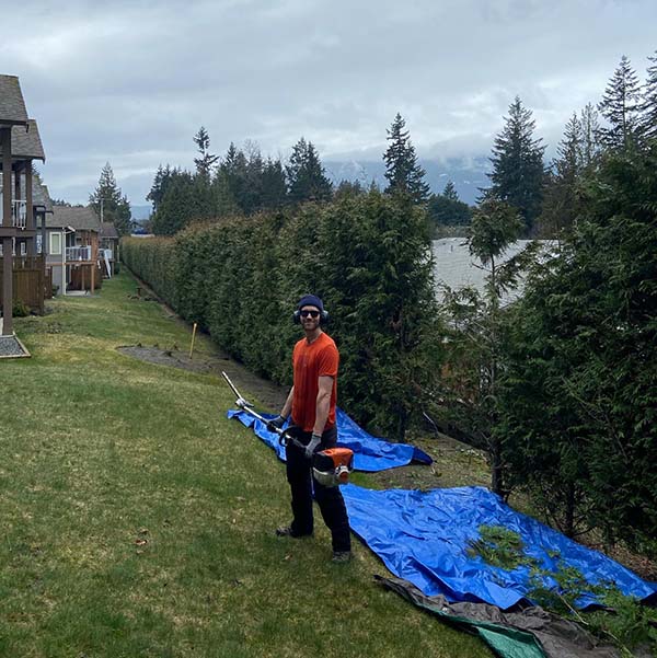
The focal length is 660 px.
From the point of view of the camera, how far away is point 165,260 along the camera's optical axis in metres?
35.9

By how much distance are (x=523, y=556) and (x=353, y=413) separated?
5.82m

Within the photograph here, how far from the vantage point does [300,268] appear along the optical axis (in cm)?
1337

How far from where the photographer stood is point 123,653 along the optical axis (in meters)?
3.98

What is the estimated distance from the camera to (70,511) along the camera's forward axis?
5859mm

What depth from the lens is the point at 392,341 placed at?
36.5 ft

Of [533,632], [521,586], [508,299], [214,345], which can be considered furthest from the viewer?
[214,345]

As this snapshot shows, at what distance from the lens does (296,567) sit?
18.1ft

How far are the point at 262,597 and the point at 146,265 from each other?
154 ft

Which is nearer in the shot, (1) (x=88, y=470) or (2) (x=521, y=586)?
(2) (x=521, y=586)

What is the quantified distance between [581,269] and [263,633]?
437 cm

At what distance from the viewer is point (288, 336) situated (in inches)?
554

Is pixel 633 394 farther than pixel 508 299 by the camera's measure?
No

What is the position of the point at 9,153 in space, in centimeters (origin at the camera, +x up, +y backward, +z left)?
(431, -1628, 786)

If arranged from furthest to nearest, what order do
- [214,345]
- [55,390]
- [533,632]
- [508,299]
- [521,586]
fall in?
[214,345], [55,390], [508,299], [521,586], [533,632]

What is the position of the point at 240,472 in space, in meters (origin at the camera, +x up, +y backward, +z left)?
(-1.77, -8.16, 1.09)

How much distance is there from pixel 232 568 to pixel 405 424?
251 inches

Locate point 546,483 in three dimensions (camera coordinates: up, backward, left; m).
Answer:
(-1.69, -7.26, -2.40)

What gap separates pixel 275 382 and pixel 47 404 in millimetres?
7848

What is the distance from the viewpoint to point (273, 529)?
20.9ft

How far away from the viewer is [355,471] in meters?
9.56

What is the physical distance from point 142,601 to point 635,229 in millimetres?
5037

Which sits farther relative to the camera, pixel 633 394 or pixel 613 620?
pixel 633 394
